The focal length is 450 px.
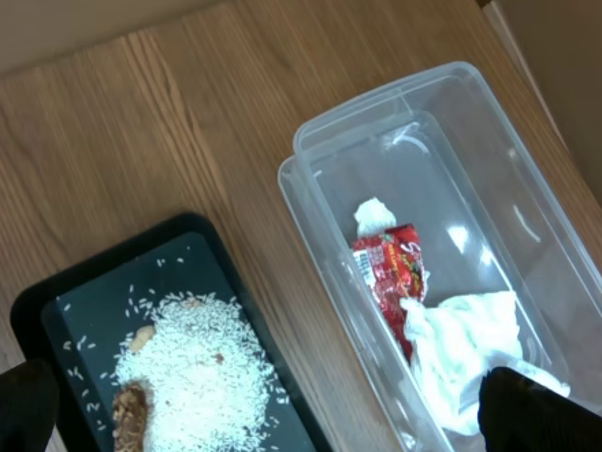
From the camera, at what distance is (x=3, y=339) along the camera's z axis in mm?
375

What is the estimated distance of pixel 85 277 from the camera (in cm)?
39.5

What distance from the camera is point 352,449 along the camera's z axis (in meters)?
0.413

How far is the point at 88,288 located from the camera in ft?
1.297

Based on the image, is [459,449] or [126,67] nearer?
[459,449]

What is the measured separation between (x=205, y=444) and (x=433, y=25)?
51.7 cm

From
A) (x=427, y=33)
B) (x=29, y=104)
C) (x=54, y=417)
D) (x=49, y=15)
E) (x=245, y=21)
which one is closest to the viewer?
(x=54, y=417)

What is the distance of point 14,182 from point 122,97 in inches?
5.25

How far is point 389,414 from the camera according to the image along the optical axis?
42.6 centimetres

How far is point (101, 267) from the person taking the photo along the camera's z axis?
0.400 metres

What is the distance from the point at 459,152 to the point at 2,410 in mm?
479

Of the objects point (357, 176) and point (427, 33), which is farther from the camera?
point (427, 33)

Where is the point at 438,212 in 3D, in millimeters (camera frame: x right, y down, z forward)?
(145, -14, 482)

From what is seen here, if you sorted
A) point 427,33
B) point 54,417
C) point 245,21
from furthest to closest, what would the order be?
point 427,33 → point 245,21 → point 54,417

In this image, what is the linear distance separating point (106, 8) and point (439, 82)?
326 millimetres

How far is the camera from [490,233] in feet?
1.586

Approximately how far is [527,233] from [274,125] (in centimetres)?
27.3

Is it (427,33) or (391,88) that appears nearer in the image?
(391,88)

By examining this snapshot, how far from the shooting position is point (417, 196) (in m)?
0.481

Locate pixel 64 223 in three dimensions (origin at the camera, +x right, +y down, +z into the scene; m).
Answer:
(-0.224, -0.002, 0.406)

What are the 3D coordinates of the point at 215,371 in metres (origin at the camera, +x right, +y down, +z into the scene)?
(-0.079, 0.133, 0.402)

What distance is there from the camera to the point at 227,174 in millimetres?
447

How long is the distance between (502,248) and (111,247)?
39.6cm
